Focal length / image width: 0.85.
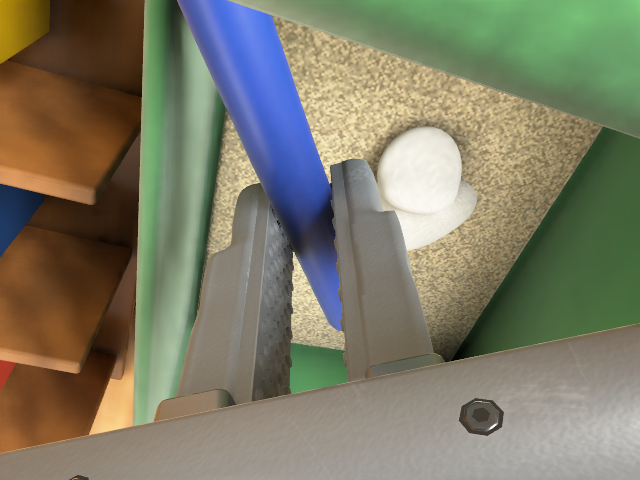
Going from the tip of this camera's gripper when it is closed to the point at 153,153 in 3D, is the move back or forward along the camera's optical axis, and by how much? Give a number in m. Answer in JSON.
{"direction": "back", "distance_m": 0.021}

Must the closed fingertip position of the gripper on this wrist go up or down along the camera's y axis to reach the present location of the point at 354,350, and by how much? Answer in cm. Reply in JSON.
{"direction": "down", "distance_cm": 2.9}

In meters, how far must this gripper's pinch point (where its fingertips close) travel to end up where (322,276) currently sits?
0.02

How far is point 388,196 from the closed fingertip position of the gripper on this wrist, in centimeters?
11.1

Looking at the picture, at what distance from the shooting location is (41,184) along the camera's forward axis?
7.97 inches

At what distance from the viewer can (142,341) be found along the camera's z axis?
18.1 centimetres

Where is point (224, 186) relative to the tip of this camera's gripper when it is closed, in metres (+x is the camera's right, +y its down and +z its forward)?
(-0.046, -0.017, 0.126)

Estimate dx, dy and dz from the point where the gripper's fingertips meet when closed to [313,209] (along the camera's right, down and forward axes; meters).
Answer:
(0.001, 0.003, -0.021)

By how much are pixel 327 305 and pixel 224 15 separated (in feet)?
0.30

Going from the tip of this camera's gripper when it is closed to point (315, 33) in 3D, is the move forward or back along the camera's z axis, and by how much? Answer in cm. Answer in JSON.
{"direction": "forward", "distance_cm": 7.5}

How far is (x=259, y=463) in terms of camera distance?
6.4 cm

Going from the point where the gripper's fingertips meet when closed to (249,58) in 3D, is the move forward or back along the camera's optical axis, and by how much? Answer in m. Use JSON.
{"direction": "back", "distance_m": 0.050}

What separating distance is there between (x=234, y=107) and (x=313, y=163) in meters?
0.02

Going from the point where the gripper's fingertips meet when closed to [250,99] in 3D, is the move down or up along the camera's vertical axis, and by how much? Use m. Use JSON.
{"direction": "up", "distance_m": 0.017}

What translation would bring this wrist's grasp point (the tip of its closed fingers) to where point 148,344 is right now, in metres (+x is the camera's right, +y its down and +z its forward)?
(-0.055, 0.046, 0.028)

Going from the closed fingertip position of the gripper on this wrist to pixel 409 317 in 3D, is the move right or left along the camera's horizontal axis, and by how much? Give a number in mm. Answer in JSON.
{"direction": "right", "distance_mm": 18}

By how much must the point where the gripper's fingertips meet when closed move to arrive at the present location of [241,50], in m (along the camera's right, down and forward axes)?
(-0.012, -0.025, -0.051)

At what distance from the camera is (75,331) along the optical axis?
0.891ft

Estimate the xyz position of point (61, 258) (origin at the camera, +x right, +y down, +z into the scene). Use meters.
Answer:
(-0.146, 0.010, 0.309)
